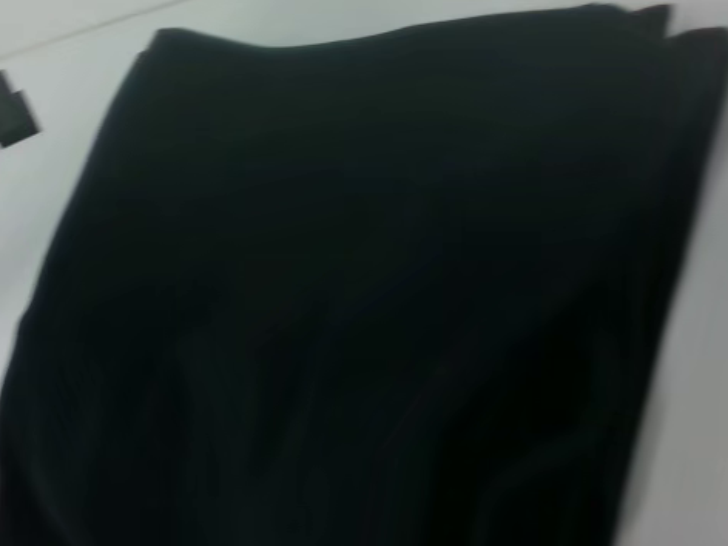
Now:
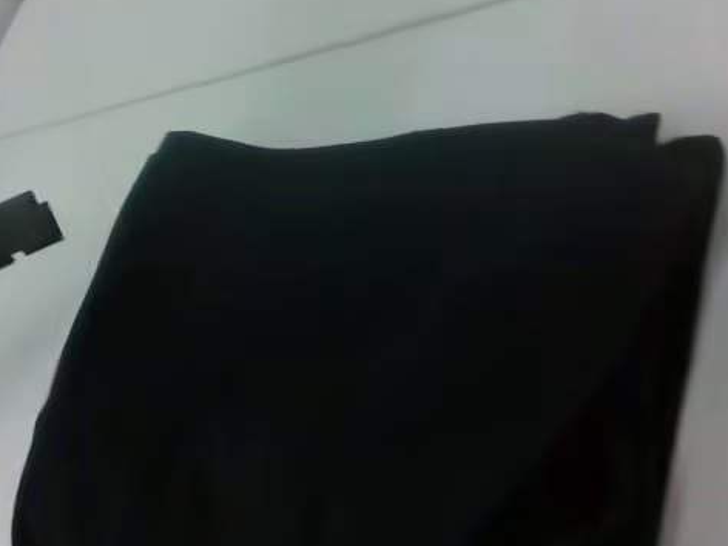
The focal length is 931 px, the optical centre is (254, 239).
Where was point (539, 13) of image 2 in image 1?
out of view
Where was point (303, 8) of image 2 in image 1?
out of view
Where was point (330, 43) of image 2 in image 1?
out of view
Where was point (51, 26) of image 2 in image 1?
out of view
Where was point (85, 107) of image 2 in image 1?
[68, 25]
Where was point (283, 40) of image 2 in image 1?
out of view
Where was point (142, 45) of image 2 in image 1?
out of view
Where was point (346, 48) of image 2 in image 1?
out of view
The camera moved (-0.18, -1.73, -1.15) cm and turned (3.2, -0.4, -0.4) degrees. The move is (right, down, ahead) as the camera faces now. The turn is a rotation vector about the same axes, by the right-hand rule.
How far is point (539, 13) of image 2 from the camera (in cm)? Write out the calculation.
Match in image 1: out of view, so can't triangulate
Depth ≈ 37.1 cm
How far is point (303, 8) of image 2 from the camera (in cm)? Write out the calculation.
Match in image 1: out of view, so can't triangulate
Depth ≈ 50.0 cm
